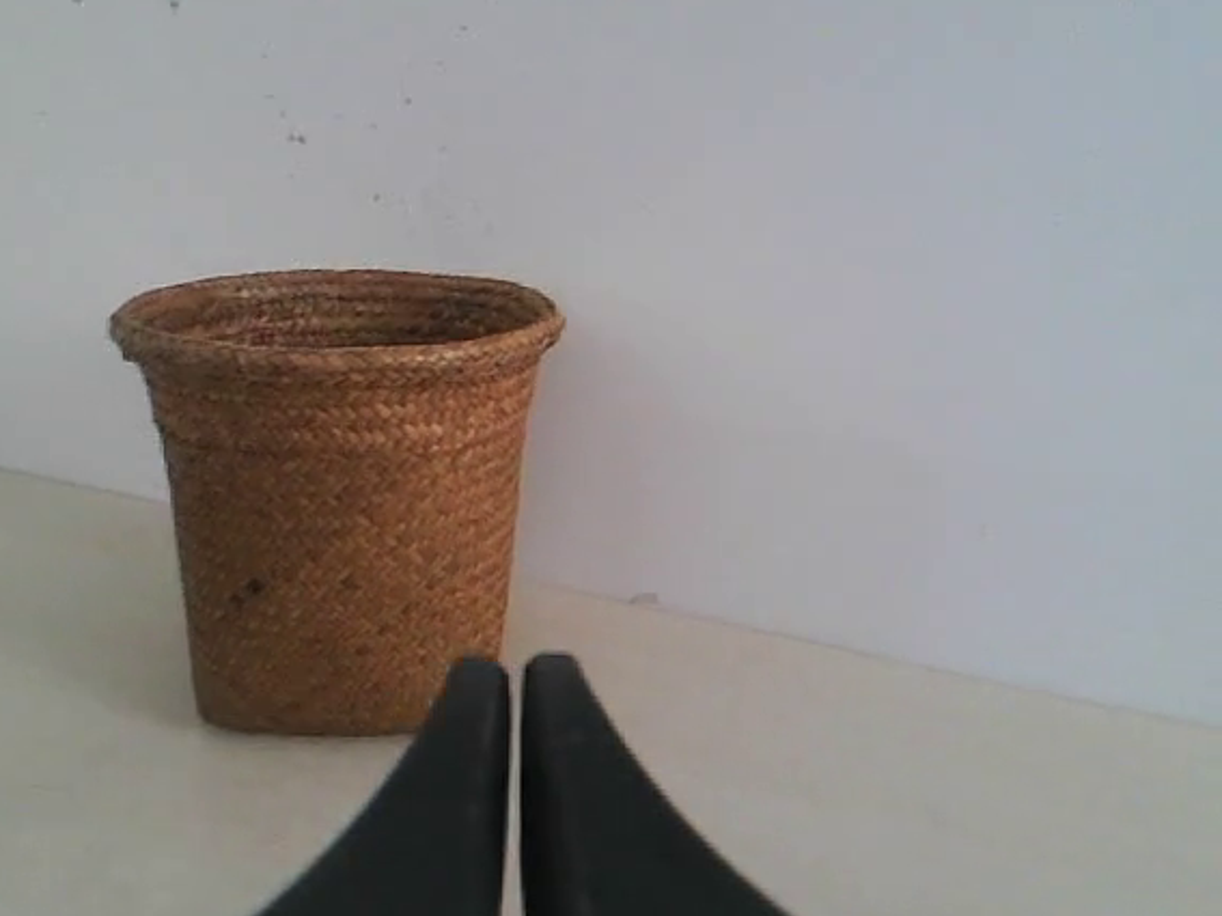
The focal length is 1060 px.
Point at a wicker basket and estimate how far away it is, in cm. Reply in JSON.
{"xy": [343, 408], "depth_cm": 52.8}
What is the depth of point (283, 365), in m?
0.52
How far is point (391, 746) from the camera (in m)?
0.61
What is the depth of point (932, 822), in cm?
55.0
